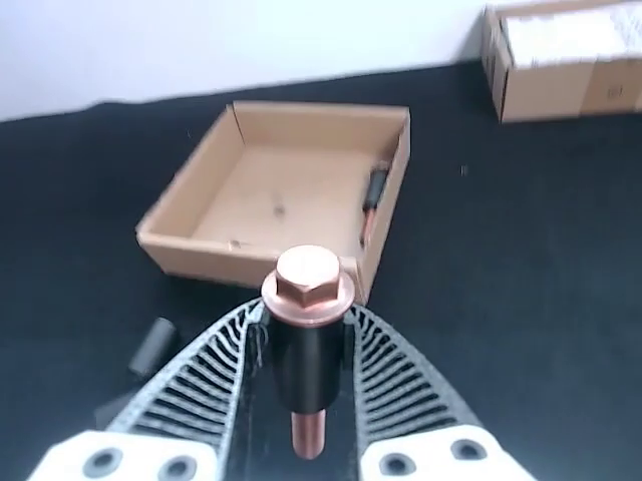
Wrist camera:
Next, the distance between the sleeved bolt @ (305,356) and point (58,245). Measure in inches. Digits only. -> 14.6
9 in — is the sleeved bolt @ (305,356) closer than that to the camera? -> Yes
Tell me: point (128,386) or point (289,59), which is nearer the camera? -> point (128,386)
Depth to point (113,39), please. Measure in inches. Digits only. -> 18.8
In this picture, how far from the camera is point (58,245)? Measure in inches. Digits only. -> 16.1
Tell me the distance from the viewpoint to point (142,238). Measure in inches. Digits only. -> 12.4
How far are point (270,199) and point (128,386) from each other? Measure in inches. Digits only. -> 6.9
